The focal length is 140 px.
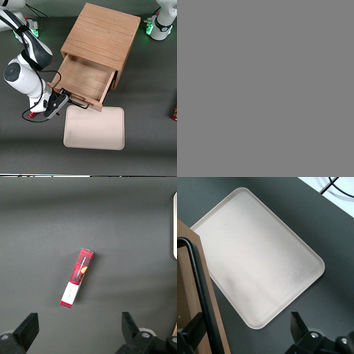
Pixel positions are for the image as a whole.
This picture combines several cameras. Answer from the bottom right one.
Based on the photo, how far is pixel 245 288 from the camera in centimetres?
40.9

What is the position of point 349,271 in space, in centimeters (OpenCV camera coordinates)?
(22.8, 1.6, 39.8)

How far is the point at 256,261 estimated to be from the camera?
42.3 centimetres

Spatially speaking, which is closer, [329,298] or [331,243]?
[329,298]

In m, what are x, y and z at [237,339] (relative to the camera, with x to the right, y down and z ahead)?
(-0.077, 0.204, 0.386)

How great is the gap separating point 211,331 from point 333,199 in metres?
0.487

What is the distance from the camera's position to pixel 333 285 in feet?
1.292

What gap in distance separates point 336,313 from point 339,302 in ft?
0.101

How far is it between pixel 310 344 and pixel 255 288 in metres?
0.324

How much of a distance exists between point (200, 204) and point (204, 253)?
0.592 feet

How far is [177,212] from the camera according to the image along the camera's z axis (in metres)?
0.479

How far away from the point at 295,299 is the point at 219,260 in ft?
0.830

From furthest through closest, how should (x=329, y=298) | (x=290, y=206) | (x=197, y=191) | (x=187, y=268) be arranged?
(x=197, y=191)
(x=290, y=206)
(x=329, y=298)
(x=187, y=268)

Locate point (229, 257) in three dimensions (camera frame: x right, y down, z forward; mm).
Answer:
(-112, -23, 431)

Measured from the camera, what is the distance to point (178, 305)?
149 mm

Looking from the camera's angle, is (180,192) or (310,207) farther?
(180,192)

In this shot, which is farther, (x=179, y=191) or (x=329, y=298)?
(x=179, y=191)

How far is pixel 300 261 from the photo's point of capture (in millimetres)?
412

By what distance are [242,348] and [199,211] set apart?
45.2cm

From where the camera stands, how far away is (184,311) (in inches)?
6.07

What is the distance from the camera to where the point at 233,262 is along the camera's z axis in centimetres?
42.7

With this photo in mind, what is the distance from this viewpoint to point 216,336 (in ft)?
0.442

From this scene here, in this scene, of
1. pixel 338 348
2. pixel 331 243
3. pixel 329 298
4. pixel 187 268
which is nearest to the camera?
pixel 338 348
